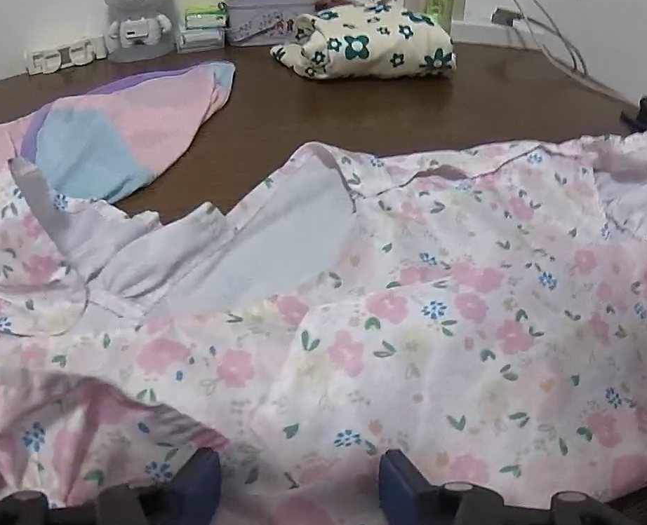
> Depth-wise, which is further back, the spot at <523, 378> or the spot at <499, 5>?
The spot at <499, 5>.
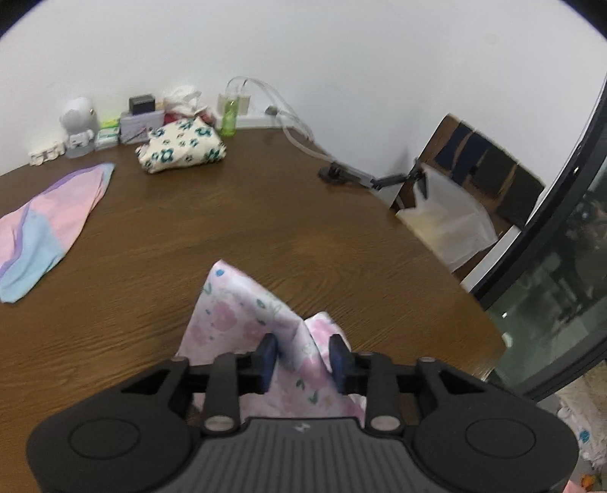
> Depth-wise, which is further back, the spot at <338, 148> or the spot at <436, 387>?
The spot at <338, 148>.
